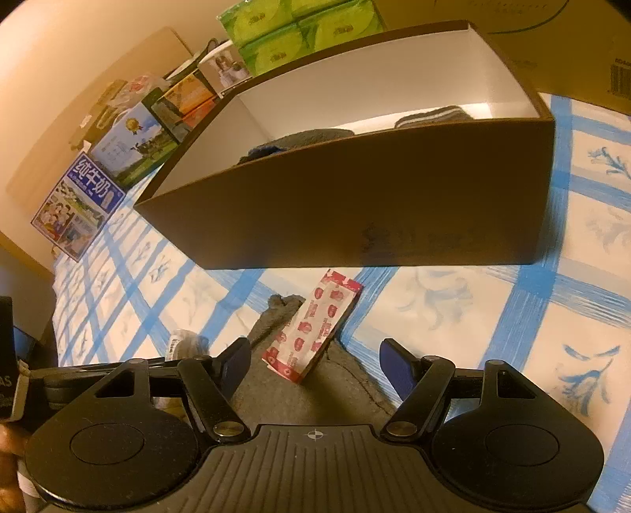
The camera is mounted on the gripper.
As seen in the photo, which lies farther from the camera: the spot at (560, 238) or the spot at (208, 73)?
spot at (208, 73)
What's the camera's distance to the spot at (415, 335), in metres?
0.190
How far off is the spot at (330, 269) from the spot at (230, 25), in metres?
0.493
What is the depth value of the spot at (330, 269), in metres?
0.254
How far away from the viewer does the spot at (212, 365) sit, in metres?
0.099
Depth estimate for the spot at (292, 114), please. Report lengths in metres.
0.389
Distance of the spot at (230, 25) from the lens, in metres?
0.382
